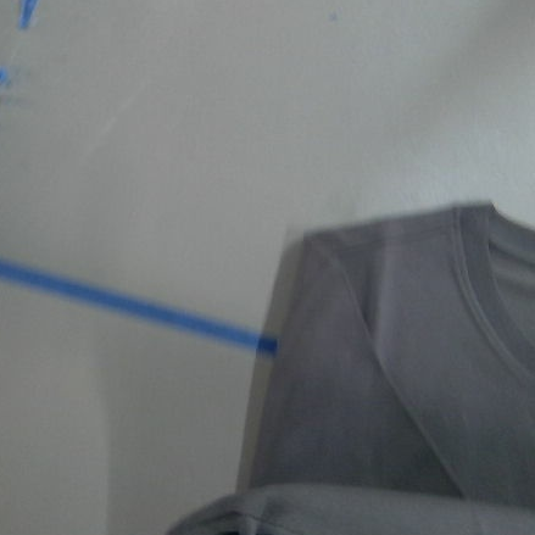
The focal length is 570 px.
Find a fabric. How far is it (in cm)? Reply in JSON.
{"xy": [434, 369], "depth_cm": 32.1}
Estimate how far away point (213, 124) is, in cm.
34.5
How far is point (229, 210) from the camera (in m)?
0.332
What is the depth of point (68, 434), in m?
0.289
